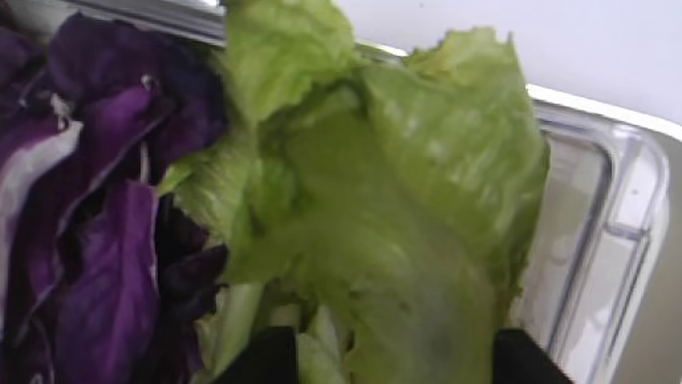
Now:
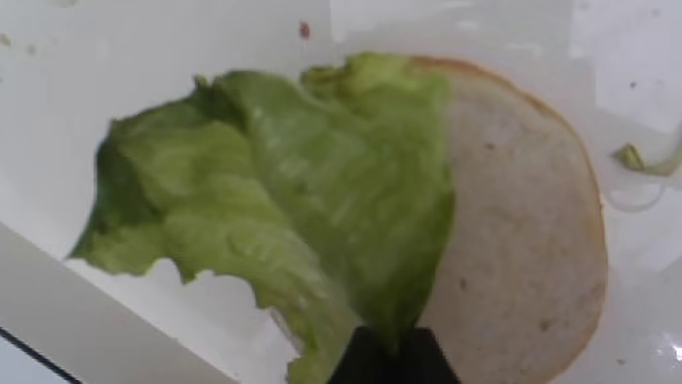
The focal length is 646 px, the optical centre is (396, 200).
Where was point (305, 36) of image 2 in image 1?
out of view
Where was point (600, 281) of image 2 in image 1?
out of view
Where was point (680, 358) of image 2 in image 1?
out of view
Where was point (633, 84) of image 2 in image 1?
out of view
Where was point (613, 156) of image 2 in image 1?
out of view
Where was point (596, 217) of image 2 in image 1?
out of view
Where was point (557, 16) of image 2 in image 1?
out of view
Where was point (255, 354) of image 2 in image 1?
out of view
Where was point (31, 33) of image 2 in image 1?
out of view
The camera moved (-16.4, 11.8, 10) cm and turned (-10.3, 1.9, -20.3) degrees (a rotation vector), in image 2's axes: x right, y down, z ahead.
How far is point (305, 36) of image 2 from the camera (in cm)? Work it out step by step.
Match in image 1: out of view, so can't triangulate
Depth by eye ≈ 15.9 cm
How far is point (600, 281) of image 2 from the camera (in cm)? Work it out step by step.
Match in image 1: out of view, so can't triangulate
Depth by eye ≈ 15.5 cm
